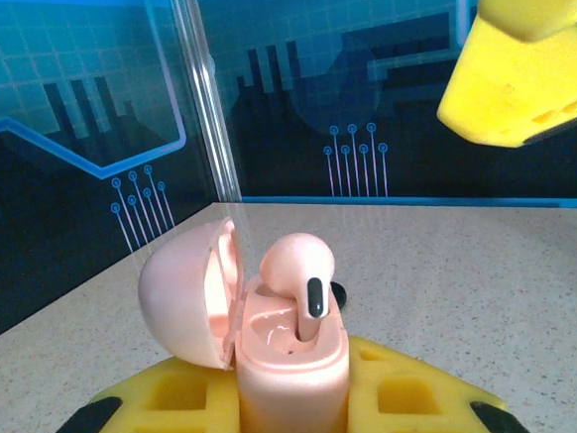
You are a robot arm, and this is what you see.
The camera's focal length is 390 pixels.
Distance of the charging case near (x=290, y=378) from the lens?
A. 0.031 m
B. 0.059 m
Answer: B. 0.059 m
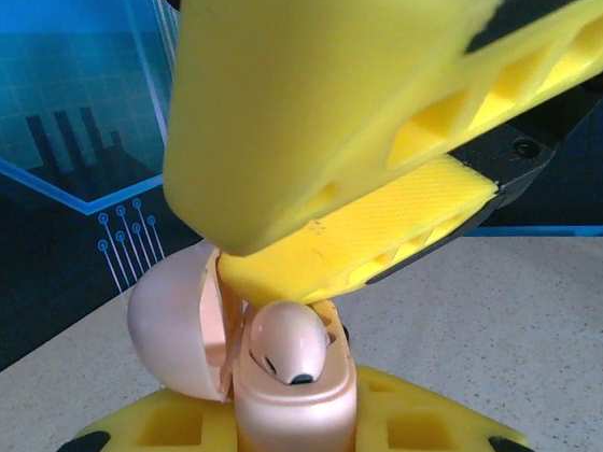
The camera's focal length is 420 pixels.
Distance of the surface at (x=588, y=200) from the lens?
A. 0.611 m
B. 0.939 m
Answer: A. 0.611 m
